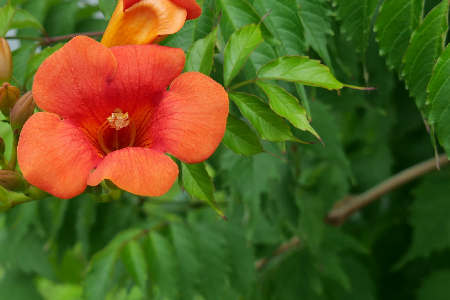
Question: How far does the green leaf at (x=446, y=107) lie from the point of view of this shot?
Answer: It's roughly 296 millimeters from the lens.

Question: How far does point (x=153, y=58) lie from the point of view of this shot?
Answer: It's roughly 263 millimeters from the lens.

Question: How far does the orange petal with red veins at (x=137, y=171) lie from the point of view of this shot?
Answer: It's roughly 248 millimeters from the lens.

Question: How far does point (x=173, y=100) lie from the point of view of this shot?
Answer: It's roughly 261 millimeters from the lens.

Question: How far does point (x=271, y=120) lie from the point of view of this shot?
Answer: It's roughly 279 millimeters from the lens.

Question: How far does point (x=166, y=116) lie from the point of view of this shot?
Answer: It's roughly 262 millimeters from the lens.

